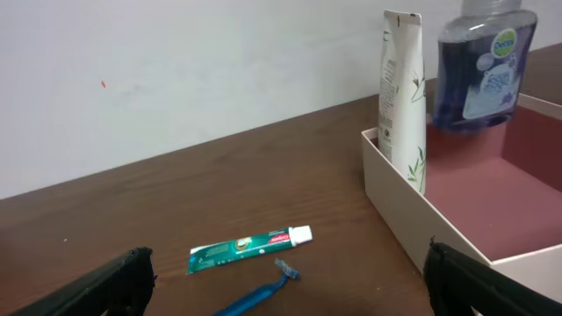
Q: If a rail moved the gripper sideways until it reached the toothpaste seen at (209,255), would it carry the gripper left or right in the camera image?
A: left
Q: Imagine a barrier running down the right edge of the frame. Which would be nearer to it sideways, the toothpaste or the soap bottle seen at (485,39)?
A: the soap bottle
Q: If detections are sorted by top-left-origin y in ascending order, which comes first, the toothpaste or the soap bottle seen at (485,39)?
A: the soap bottle
